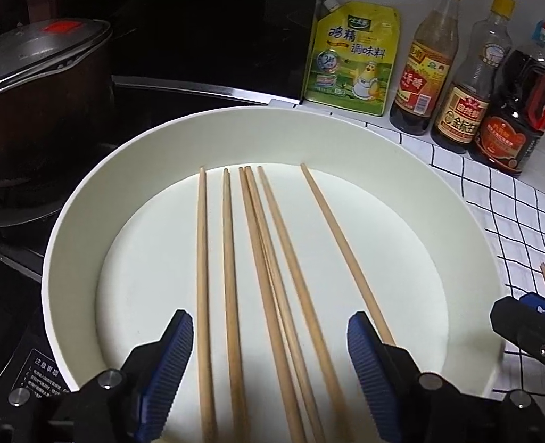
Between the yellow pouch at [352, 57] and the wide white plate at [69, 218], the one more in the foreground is the wide white plate.
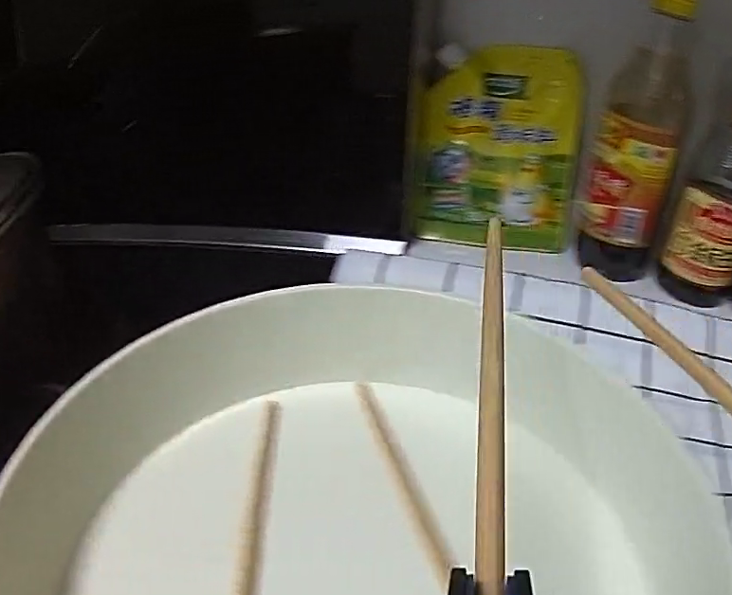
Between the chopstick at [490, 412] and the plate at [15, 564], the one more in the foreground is the chopstick.
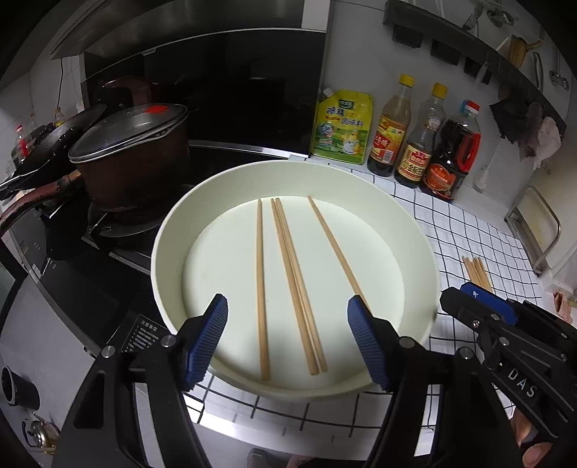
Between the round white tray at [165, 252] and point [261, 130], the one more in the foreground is the round white tray at [165, 252].
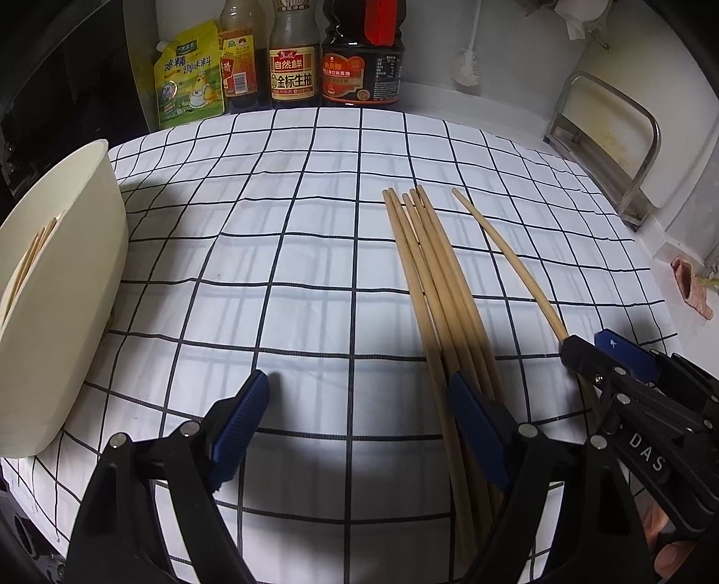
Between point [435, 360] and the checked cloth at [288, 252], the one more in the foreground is point [435, 360].
